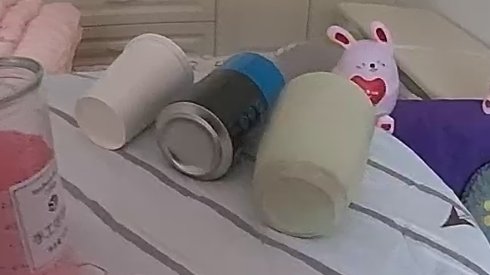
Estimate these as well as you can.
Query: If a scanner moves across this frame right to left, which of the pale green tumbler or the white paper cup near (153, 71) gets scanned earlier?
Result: The pale green tumbler.
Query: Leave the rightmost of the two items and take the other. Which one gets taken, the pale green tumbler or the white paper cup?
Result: The white paper cup.
